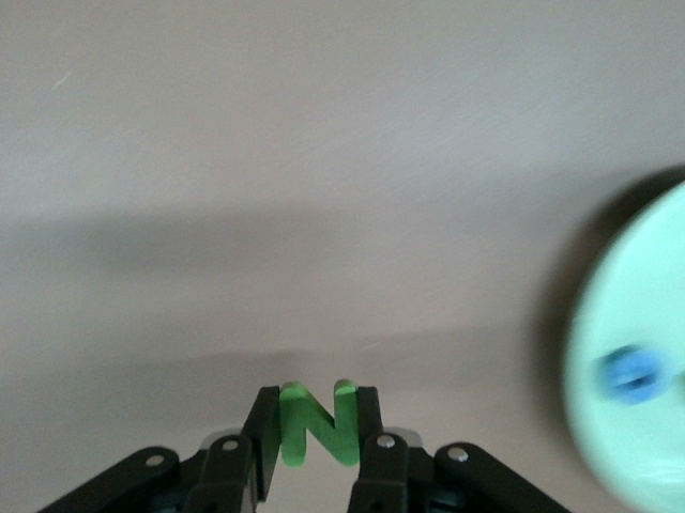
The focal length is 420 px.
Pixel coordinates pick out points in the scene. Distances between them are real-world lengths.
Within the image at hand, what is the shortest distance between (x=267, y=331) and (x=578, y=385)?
0.164 metres

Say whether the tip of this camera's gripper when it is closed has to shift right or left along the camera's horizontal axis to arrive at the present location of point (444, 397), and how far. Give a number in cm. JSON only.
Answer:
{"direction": "right", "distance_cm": 6.6}

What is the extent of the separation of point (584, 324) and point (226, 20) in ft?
0.759

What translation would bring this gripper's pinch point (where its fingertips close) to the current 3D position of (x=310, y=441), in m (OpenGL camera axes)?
(-0.008, -0.040, -0.060)

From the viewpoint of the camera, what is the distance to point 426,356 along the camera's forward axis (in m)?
0.222

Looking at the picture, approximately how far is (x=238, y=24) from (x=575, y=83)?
166 millimetres

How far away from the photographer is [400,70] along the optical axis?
0.649 feet

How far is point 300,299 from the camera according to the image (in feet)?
0.698

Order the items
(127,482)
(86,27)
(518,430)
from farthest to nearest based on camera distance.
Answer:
(518,430) → (86,27) → (127,482)

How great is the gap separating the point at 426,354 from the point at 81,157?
197mm

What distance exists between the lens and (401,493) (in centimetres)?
8.9

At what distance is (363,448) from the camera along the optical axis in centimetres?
12.3

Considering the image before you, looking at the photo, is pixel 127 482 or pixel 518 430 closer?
pixel 127 482

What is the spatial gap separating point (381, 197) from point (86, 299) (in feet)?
0.512

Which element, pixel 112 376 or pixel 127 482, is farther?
pixel 112 376

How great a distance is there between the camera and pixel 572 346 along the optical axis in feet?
0.691

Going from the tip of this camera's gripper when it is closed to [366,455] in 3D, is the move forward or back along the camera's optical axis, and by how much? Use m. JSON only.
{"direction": "back", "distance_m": 0.053}

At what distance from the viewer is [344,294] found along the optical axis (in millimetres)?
214

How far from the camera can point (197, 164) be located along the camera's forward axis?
0.650 ft

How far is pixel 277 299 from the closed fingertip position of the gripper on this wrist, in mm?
66

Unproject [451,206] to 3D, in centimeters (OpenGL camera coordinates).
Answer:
(5.4, 2.6, -21.0)

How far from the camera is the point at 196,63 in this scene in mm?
191

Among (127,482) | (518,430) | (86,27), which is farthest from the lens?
(518,430)

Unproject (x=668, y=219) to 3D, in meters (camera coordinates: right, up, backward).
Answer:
(0.169, 0.020, -0.214)

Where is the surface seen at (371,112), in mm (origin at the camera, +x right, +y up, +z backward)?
(13, 71, -200)

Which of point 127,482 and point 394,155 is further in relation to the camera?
point 394,155

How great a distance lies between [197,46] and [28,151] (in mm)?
93
